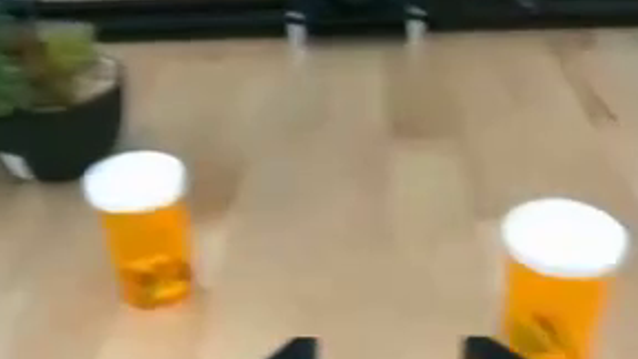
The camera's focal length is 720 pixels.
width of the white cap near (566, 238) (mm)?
47mm
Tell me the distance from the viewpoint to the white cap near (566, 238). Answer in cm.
27.7cm
